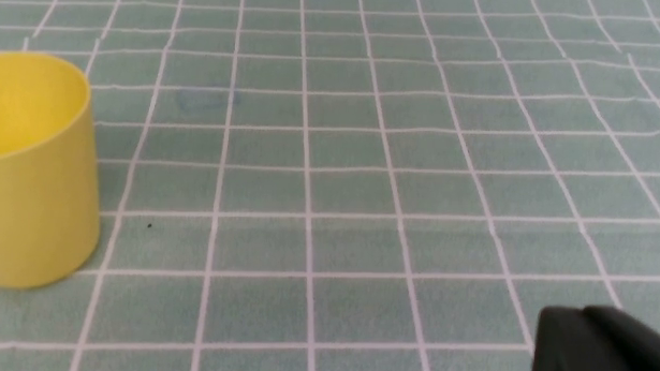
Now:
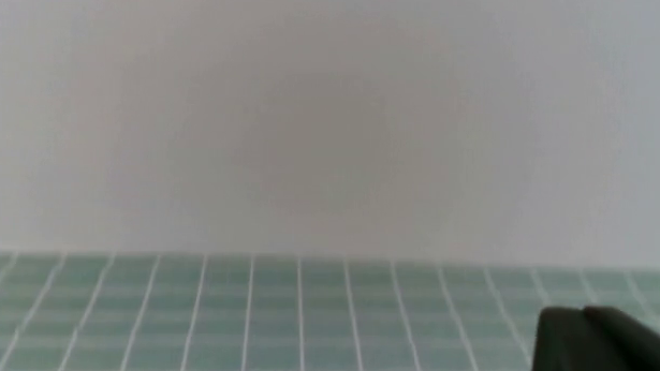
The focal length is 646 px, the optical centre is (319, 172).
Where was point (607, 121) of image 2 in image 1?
out of view
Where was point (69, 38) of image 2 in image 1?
out of view
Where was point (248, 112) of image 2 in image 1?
out of view
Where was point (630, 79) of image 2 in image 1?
out of view
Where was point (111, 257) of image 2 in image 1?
out of view
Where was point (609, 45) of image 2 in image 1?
out of view
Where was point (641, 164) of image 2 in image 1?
out of view
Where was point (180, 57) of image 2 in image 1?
out of view
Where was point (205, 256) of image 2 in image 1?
out of view
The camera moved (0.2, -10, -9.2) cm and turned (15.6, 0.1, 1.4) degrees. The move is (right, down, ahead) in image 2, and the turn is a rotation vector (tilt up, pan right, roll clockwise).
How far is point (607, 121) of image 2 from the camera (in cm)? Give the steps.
Same point in image 1: out of view, so can't triangulate
Depth by eye ≈ 61.8 cm
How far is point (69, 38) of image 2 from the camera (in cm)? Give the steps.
Same point in image 1: out of view, so can't triangulate
Depth by eye ≈ 57.5 cm
